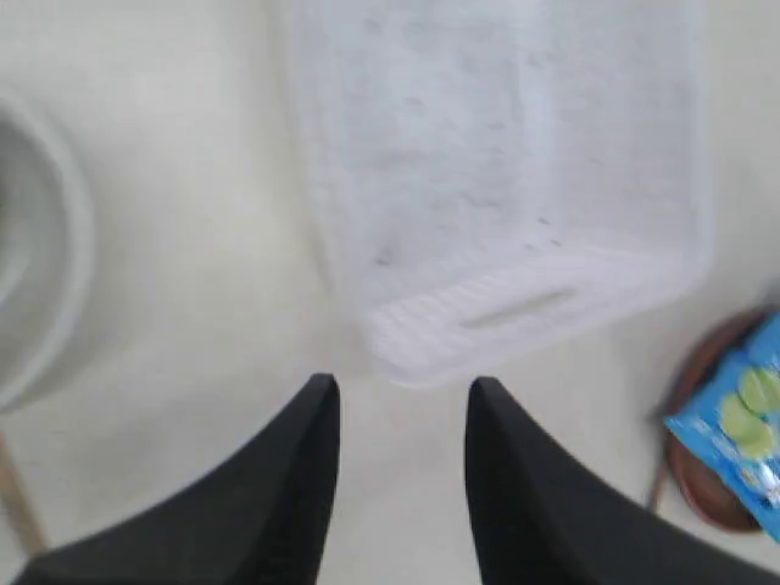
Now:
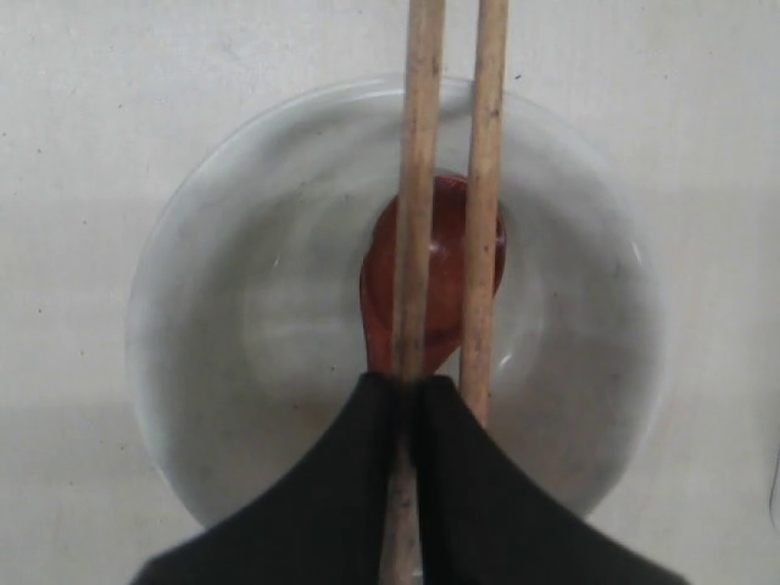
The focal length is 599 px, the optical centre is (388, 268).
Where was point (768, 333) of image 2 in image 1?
[262, 165]
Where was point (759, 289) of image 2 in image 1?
[238, 134]
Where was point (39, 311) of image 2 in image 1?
out of view
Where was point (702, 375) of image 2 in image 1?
[227, 214]
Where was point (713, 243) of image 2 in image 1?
[181, 110]
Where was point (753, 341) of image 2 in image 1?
[254, 175]
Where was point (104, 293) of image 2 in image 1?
out of view
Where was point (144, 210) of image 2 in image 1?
out of view
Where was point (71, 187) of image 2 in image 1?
out of view
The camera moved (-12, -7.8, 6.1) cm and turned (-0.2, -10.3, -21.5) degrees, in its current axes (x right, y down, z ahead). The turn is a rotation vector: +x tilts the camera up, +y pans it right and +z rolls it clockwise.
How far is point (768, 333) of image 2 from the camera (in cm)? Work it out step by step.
Match in image 1: (262, 165)
Lens distortion: small
Without the rotation = (262, 165) rotated by (0.2, 10.3, 21.5) degrees = (415, 146)
Shift in x = 415 - 768 = -353 px
Pixels from centre = 415 - 388 = 27 px
Depth = (focal length * move right - pixels from centre * move ahead) / shift = (599 * (-12) - 27 * 6.1) / (-353) = (-7188 - 164.7) / (-353) = -7352.7 / (-353) = 20.8 cm
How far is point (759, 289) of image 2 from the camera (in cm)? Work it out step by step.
Match in image 1: (238, 134)
Lens distortion: small
Without the rotation = (238, 134) rotated by (0.2, 10.3, 21.5) degrees = (404, 110)
Shift in x = 404 - 759 = -355 px
Pixels from centre = 404 - 388 = 16 px
Depth = (focal length * move right - pixels from centre * move ahead) / shift = (599 * (-12) - 16 * 6.1) / (-355) = (-7188 - 97.6) / (-355) = -7285.6 / (-355) = 20.5 cm
